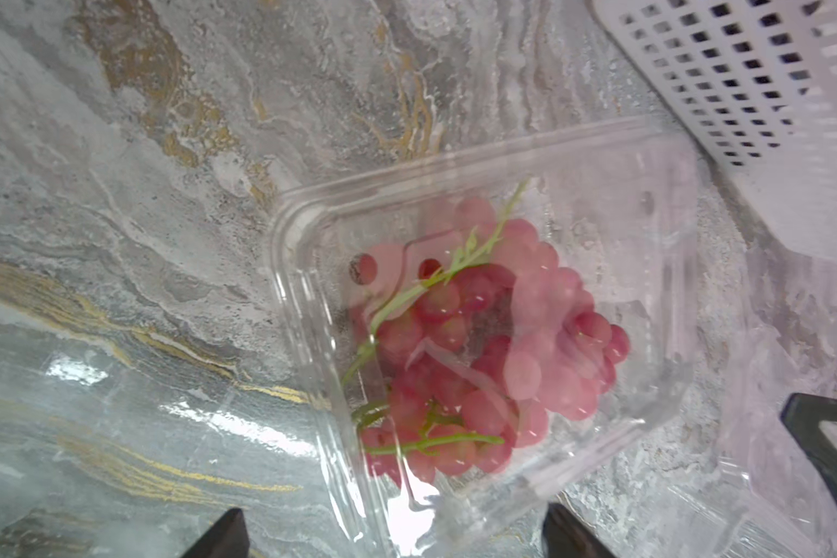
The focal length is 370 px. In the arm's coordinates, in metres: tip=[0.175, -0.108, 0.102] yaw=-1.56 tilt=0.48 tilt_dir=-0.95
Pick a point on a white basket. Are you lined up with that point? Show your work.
White basket: pixel (790, 77)
Spot straight below the gripper: (322, 388)
Gap right in the picture ≈ 0.197 m
Gap up in the picture ≈ 0.132 m
Picture right, in the arm's axes = (cos(yaw), sin(yaw)) = (cos(-1.56), sin(-1.56)) = (0.011, -1.000)
Picture up, in the arm's axes = (-sin(yaw), cos(yaw)) = (1.000, 0.011)
Move = gap right · picture right + gap up · picture up = 0.197 · (0.011, -1.000) + 0.132 · (1.000, 0.011) = (0.134, -0.196) m
New position = tip + move = (0.175, -0.108) + (0.134, -0.196) = (0.309, -0.304) m
Distance to move = √(0.134² + (-0.196)²) = 0.237 m
Lined up (within 0.02 m)? 0.237 ≥ 0.02, so no
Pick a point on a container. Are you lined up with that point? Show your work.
Container: pixel (373, 235)
Spot straight below the gripper: (322, 388)
Gap right in the picture ≈ 0.028 m
Gap up in the picture ≈ 0.068 m
Picture right, in the arm's axes = (cos(yaw), sin(yaw)) = (cos(-1.56), sin(-1.56)) = (0.011, -1.000)
Picture up, in the arm's axes = (-sin(yaw), cos(yaw)) = (1.000, 0.011)
Move = gap right · picture right + gap up · picture up = 0.028 · (0.011, -1.000) + 0.068 · (1.000, 0.011) = (0.068, -0.027) m
New position = tip + move = (0.175, -0.108) + (0.068, -0.027) = (0.243, -0.135) m
Distance to move = √(0.068² + (-0.027)²) = 0.073 m
Lined up (within 0.02 m)? 0.073 ≥ 0.02, so no
